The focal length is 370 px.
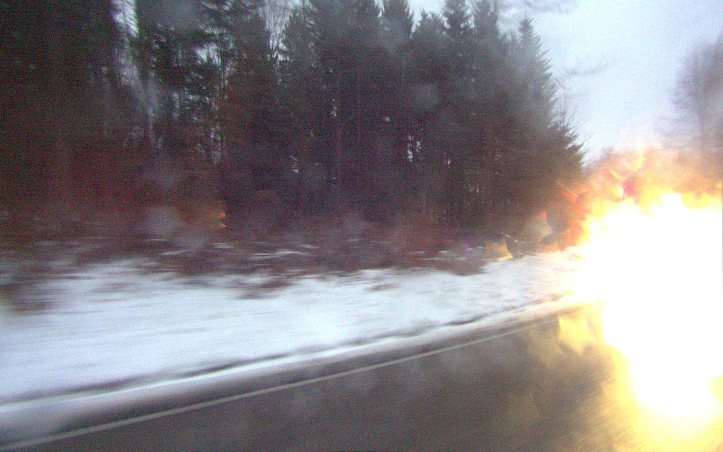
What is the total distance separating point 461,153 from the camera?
71.5ft

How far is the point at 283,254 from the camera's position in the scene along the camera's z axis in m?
11.8

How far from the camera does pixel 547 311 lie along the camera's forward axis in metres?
7.97

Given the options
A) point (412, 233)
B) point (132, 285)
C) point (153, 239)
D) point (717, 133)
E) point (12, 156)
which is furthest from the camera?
point (717, 133)

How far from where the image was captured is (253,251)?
1180 centimetres

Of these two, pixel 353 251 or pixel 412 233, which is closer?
pixel 412 233

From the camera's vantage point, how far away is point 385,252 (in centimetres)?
1307

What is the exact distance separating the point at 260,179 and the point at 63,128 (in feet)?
27.5

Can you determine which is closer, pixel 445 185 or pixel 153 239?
pixel 153 239

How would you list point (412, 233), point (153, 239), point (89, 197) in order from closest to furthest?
1. point (412, 233)
2. point (153, 239)
3. point (89, 197)

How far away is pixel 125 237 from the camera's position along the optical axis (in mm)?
12709

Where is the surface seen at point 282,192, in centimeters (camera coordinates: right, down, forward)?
(-506, -219, 2314)

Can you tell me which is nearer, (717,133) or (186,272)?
(186,272)

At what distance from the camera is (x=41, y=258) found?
6.62 metres

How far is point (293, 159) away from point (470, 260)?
14.4m

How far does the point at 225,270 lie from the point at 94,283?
3.07m

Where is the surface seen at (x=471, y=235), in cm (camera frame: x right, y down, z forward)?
(647, 42, 2239)

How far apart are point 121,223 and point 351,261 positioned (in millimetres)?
8246

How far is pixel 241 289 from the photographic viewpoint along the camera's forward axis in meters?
8.74

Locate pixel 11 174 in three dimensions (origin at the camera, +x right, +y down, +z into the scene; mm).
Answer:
(-19020, -2812, 20001)

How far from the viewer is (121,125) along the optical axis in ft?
69.7

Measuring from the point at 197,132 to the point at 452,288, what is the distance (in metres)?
9.53

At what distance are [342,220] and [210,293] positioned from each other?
7.70 metres
